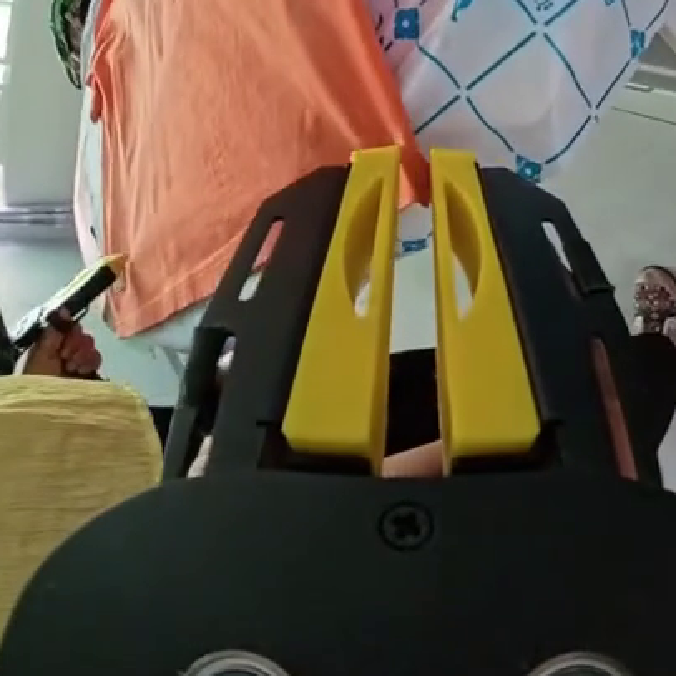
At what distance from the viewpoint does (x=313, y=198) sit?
3.80 inches

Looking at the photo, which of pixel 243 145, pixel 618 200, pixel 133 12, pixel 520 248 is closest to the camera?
pixel 520 248

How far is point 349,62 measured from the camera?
146 mm

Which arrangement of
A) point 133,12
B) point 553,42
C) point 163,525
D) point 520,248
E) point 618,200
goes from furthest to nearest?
point 618,200 → point 133,12 → point 553,42 → point 520,248 → point 163,525

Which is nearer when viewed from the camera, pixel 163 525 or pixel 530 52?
pixel 163 525

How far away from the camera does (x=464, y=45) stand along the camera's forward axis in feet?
0.41

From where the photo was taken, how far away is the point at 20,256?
2970mm

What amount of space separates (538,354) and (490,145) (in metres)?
0.10

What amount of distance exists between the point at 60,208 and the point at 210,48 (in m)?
3.62

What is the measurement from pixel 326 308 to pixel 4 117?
3698mm

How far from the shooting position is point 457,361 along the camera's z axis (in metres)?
0.07

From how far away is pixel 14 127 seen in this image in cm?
265.8

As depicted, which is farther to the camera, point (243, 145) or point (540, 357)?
point (243, 145)

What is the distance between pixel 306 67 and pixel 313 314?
0.438 feet

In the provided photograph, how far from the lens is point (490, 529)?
53 mm

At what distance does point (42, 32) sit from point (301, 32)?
3.51m

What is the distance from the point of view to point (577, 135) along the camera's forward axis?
0.13 m

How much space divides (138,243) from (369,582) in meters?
0.46

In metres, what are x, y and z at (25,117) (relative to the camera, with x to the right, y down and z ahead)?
(-2.278, -1.314, 2.668)

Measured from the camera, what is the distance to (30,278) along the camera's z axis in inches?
113.41

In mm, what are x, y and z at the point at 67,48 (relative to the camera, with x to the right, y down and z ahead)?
(-1121, -1001, 1429)

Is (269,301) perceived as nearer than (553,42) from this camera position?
Yes

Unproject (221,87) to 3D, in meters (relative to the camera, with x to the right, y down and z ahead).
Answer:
(-0.077, -0.147, 0.254)
